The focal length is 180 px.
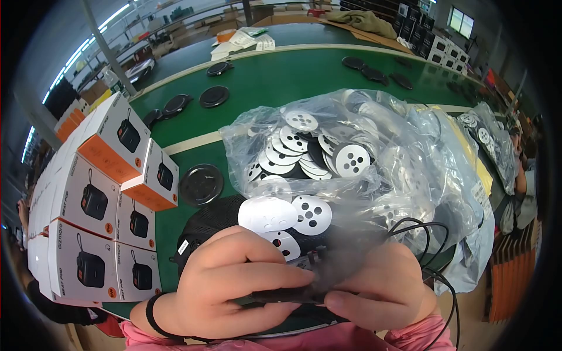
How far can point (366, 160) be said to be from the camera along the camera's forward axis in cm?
28.2

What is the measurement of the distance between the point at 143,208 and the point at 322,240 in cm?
32.9

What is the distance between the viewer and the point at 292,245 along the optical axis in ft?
0.701

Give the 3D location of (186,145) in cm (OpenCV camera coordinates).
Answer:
(-21.1, -7.9, 39.1)

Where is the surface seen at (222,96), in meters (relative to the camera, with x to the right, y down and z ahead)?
(-0.147, -0.234, 0.462)

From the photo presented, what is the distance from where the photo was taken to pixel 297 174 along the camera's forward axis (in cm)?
29.4

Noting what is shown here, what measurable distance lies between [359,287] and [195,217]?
0.285m

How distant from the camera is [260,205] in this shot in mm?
250

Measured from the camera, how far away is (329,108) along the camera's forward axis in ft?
1.109

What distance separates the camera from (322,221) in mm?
229

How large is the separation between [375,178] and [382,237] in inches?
3.45

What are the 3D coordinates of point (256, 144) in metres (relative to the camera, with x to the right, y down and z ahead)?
(-0.029, -0.056, 0.291)

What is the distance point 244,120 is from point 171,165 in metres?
0.182

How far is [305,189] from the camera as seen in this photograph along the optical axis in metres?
0.255

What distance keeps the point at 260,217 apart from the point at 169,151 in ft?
1.033

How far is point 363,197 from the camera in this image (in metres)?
0.219

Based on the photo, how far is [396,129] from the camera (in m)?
0.296

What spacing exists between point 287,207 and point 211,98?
40.0 cm
